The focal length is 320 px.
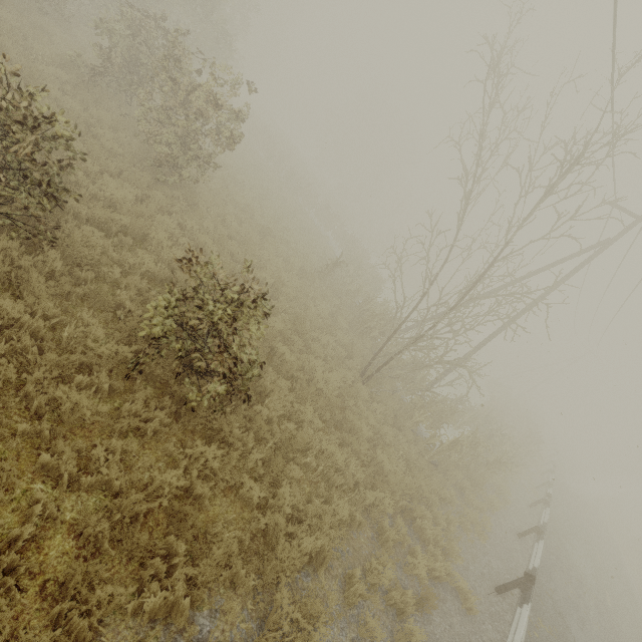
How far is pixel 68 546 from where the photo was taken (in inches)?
141

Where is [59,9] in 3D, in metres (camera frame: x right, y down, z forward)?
(-10.49, -12.51, 12.89)

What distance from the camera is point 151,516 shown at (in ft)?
14.3

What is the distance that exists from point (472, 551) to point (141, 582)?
958cm

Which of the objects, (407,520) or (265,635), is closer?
(265,635)

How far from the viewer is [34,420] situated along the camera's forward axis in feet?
13.5

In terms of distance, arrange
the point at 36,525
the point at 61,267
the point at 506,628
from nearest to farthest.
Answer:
the point at 36,525 < the point at 61,267 < the point at 506,628

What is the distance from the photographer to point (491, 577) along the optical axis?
9.30 m

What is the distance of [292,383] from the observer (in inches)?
351

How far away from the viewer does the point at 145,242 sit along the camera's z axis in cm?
818

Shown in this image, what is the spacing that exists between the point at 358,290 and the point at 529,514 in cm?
1395

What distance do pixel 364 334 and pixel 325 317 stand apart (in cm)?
237

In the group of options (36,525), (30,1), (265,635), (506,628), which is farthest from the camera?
(30,1)

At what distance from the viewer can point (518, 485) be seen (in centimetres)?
1805

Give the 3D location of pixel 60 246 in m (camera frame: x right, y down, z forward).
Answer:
(-4.70, -1.35, 5.79)

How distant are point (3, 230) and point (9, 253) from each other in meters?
0.93

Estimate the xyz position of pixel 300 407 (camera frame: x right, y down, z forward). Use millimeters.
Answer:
(-488, 2061, 7625)

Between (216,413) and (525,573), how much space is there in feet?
28.8

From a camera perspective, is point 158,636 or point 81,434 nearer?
point 158,636

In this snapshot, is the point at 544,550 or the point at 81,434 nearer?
the point at 81,434

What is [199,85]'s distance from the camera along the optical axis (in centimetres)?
949
